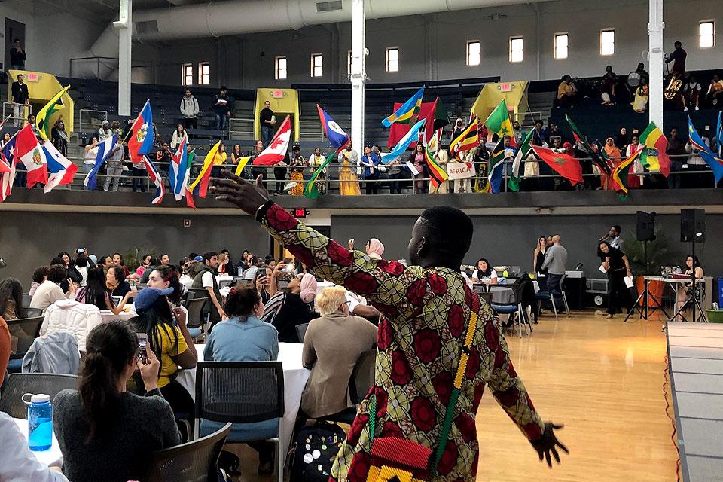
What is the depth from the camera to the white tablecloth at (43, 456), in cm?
287.3
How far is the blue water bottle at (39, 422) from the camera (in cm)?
296.7
